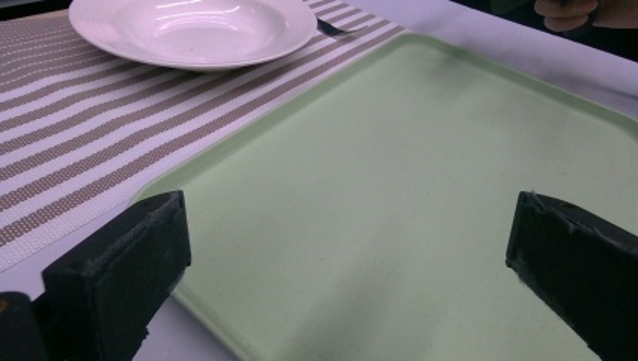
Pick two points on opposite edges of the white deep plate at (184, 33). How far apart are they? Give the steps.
Actual span ≈ 18.4 cm
Edge pixels: (80, 35), (312, 35)
Span in pixels = 312 − 80 = 232 px
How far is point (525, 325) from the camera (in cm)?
16.5
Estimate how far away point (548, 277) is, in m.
0.075
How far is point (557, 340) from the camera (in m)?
0.161
